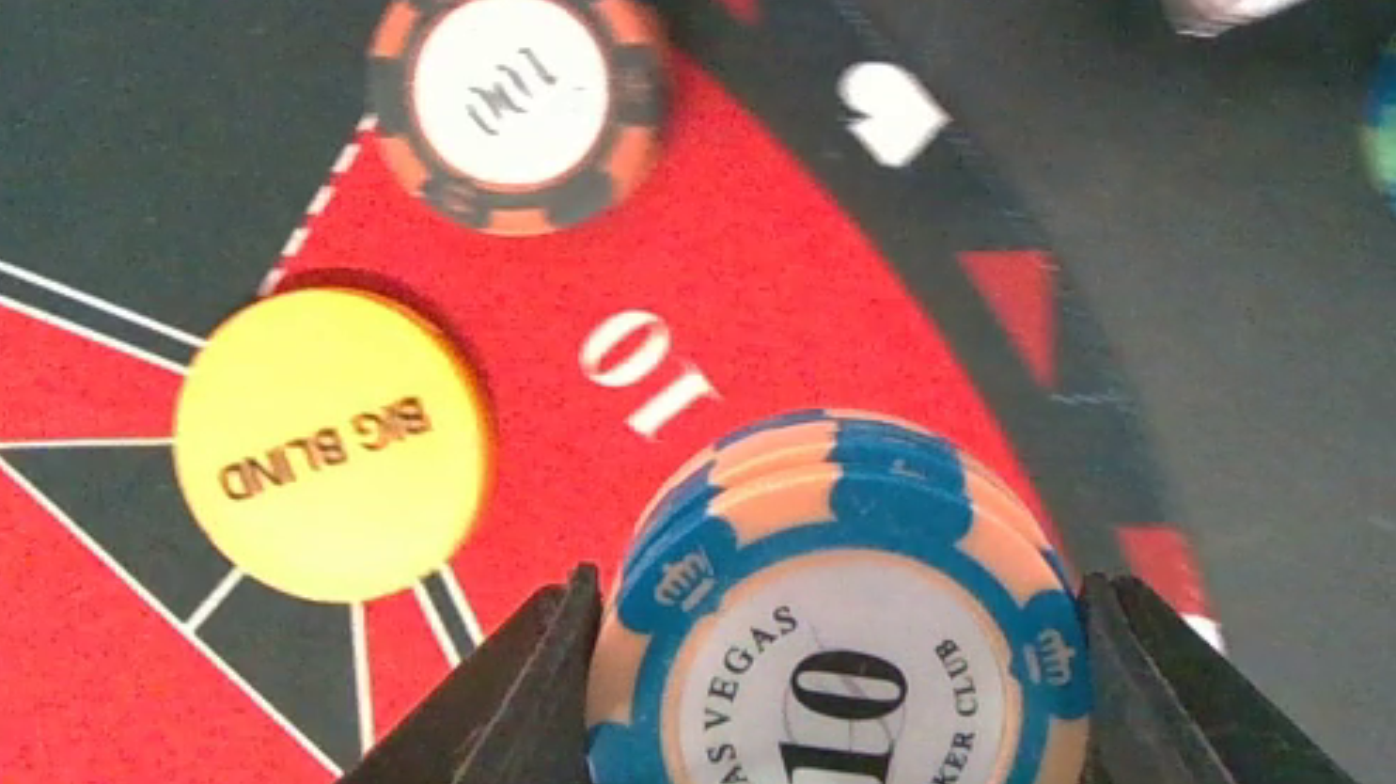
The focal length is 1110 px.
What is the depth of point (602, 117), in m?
0.151
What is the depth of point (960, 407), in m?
0.167
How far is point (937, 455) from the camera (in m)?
0.087
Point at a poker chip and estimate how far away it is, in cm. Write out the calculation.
Location: (517, 60)
Edges: (370, 90), (666, 90)
Apparent size = 666 - 370 = 296 px
Physical size ≈ 4.1 cm
Distance from the camera = focal length × physical size / apparent size = 1110 × 4.1 / 296 = 15.4 cm
